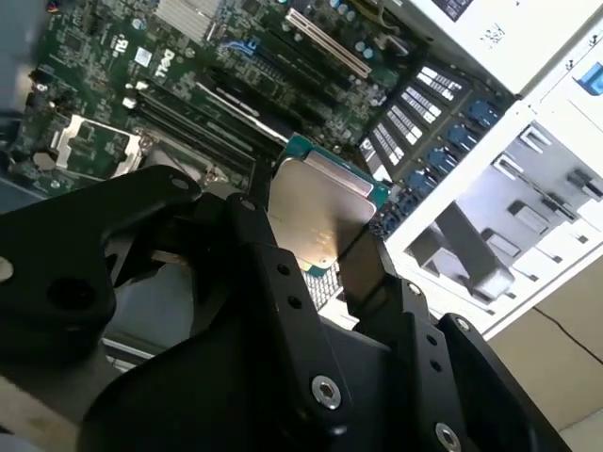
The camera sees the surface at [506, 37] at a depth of 198 mm.
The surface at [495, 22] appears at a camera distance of 194 mm.
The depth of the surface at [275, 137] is 303 mm.
